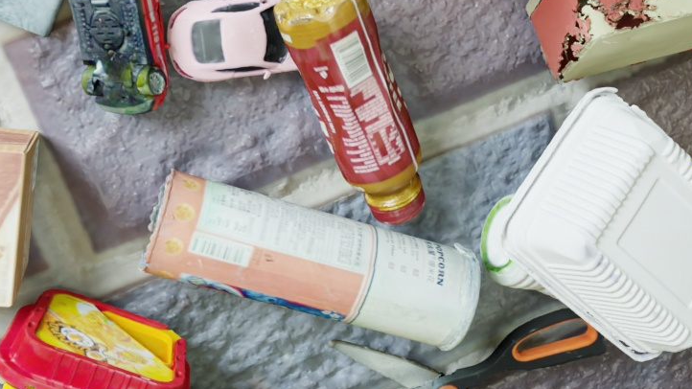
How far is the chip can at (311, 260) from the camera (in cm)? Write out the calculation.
Edges: (151, 219), (477, 305)
Actual size across the line of sight ≈ 22.2 cm
Size in pixels = sqrt((477 - 151)^2 + (305 - 219)^2) = 337 px
Focal length ≈ 880 px
Depth = focal length * actual size / size in pixels = 880 * 22.2 / 337 = 58.0 cm
